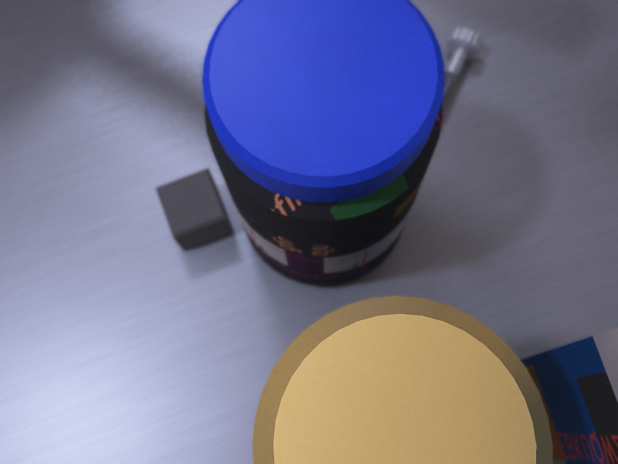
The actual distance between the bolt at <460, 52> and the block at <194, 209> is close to 123 mm.
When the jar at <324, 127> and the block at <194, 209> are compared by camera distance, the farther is the block.
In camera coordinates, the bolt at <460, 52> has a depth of 276 mm.
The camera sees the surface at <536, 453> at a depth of 118 mm.
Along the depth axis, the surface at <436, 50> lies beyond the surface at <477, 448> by 45 mm.
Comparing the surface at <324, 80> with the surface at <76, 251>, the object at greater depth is the surface at <76, 251>.
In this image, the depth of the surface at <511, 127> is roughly 278 mm.
